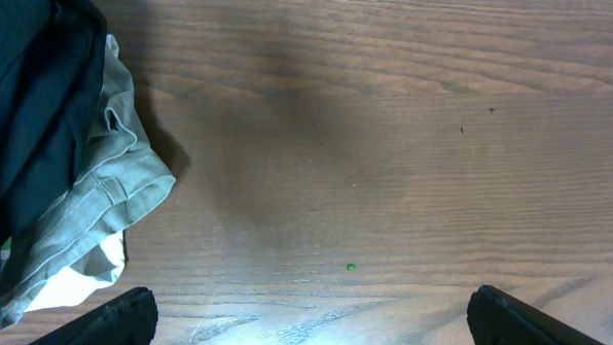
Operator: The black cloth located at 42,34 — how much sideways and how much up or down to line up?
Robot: 126 millimetres to the left, 68 millimetres up
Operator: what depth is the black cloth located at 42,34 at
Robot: 154 millimetres
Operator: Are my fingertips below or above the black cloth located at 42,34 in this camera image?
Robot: below
